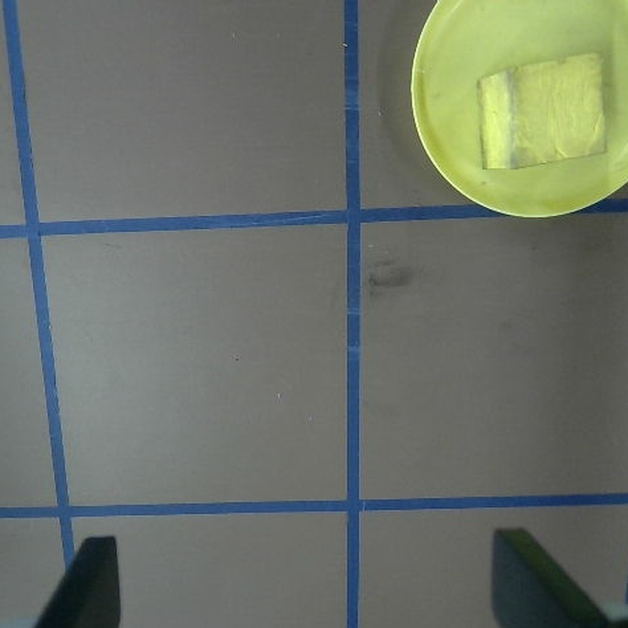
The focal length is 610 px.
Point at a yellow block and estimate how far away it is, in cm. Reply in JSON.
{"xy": [542, 111], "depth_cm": 38.1}
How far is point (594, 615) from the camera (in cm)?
11.0
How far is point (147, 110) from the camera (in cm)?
44.7
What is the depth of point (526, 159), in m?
0.388
